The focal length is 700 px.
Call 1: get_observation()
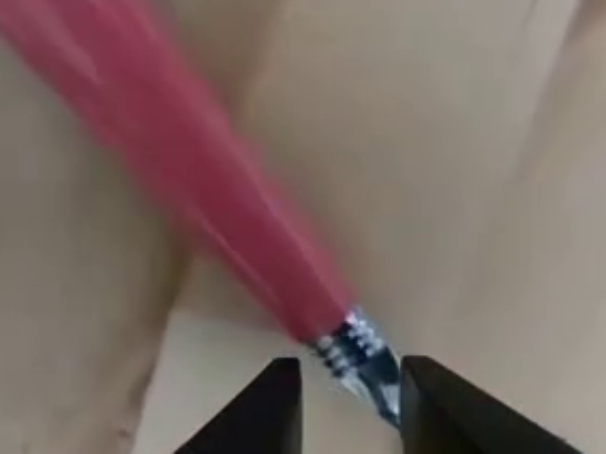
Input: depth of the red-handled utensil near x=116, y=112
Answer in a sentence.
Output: Relative to the camera, the red-handled utensil near x=116, y=112 sits at a depth of 3.7 inches.
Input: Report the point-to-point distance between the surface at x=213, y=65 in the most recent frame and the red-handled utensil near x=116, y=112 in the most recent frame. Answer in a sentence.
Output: The distance from the surface at x=213, y=65 in the most recent frame to the red-handled utensil near x=116, y=112 in the most recent frame is 0.6 inches.
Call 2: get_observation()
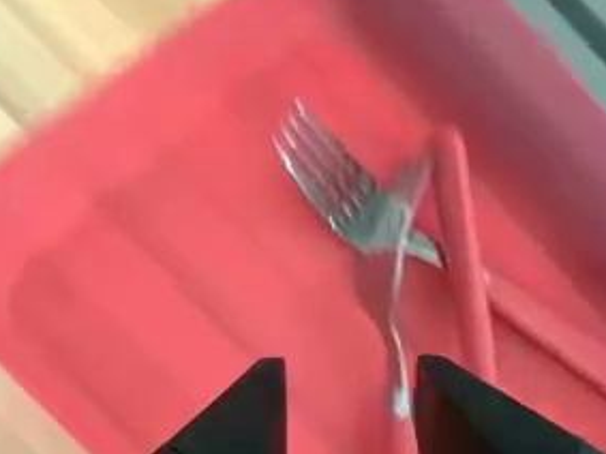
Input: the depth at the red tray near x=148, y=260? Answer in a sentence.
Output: The distance between the lens and the red tray near x=148, y=260 is 9.3 inches.
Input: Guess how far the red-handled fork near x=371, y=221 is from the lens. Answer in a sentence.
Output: The z-distance from the camera to the red-handled fork near x=371, y=221 is 10.2 inches.
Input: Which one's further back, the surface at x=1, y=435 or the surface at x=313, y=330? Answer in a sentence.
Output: Between the surface at x=1, y=435 and the surface at x=313, y=330, the object deeper in the scene is the surface at x=313, y=330.
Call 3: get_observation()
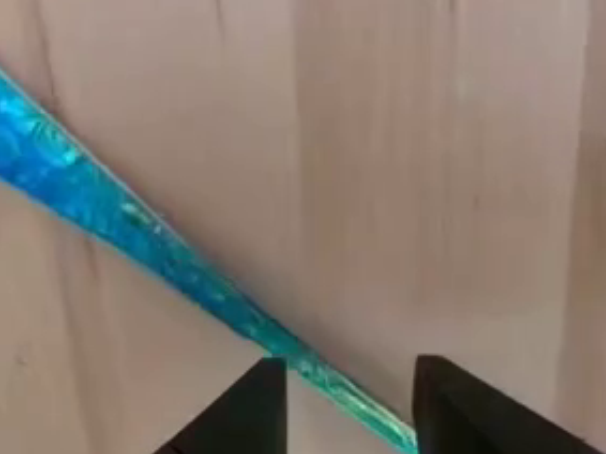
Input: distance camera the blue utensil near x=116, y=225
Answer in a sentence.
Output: The blue utensil near x=116, y=225 appears at a camera distance of 4.6 inches.
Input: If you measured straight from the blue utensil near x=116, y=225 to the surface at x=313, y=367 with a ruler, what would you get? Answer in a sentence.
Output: As the crow flies, the blue utensil near x=116, y=225 to the surface at x=313, y=367 is 1.7 inches.
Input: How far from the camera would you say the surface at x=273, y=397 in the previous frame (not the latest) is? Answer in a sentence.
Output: The photo places the surface at x=273, y=397 in the previous frame (not the latest) at a depth of 3.5 inches.
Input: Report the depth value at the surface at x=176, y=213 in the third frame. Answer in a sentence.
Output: The estimated depth of the surface at x=176, y=213 in the third frame from the camera is 4.7 inches.
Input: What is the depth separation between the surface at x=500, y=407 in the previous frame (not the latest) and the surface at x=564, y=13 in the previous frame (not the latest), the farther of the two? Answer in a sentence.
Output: The distance from the camera to the surface at x=564, y=13 in the previous frame (not the latest) minus the distance to the surface at x=500, y=407 in the previous frame (not the latest) comes out to 54.6 inches.
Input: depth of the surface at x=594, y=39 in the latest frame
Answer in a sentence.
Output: From where the picture was taken, the surface at x=594, y=39 in the latest frame is about 4.2 inches away.
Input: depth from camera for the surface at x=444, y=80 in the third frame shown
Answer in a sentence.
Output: The range from the camera to the surface at x=444, y=80 in the third frame shown is 4.3 inches.
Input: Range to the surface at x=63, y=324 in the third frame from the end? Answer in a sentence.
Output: The photo places the surface at x=63, y=324 in the third frame from the end at a depth of 4.2 inches.
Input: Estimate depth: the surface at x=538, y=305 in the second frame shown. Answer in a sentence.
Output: The estimated depth of the surface at x=538, y=305 in the second frame shown from the camera is 10.7 inches.
